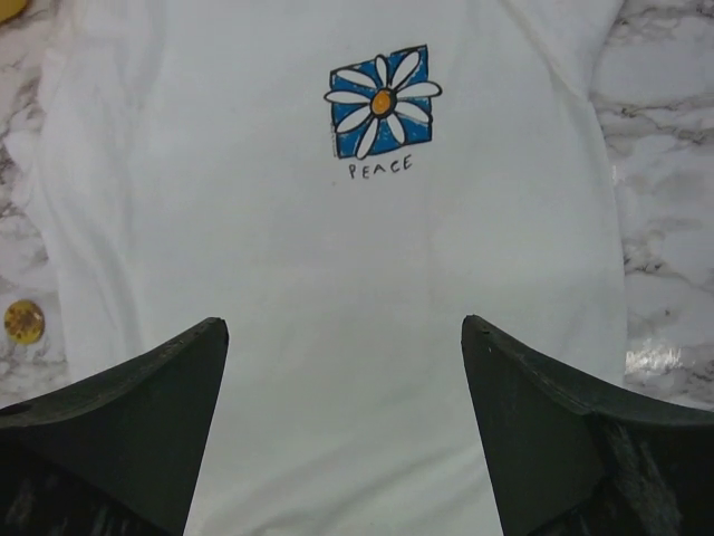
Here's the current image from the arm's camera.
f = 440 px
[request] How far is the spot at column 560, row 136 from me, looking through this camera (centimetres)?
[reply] 28.6 cm
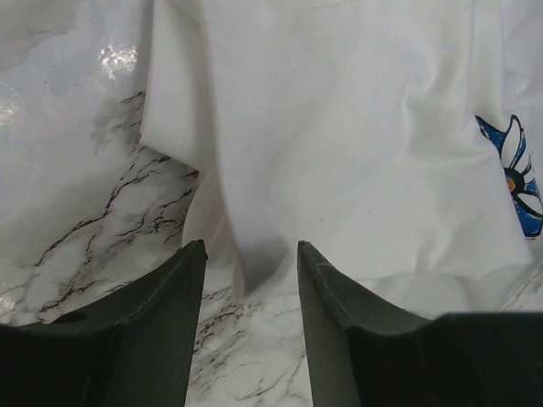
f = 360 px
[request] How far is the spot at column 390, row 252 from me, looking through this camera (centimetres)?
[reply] 19.6 cm
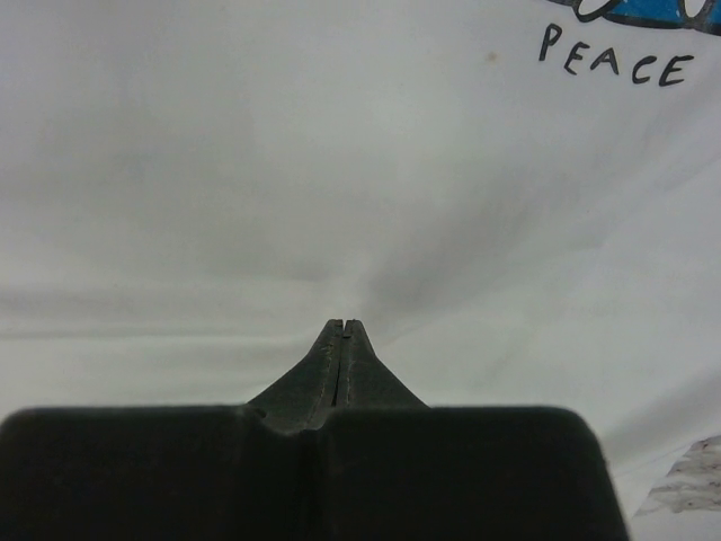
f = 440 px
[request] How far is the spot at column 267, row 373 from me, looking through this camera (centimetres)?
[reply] 19.4 cm
